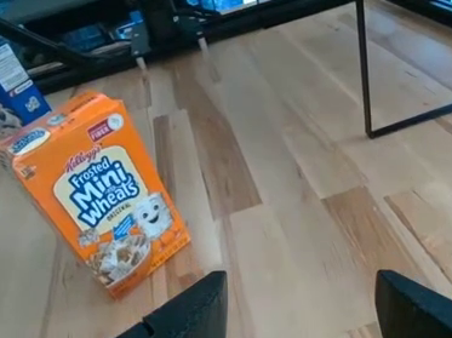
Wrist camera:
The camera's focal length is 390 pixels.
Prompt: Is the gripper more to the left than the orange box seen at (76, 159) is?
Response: No.

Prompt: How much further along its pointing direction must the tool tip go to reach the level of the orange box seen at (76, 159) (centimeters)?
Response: 13.3

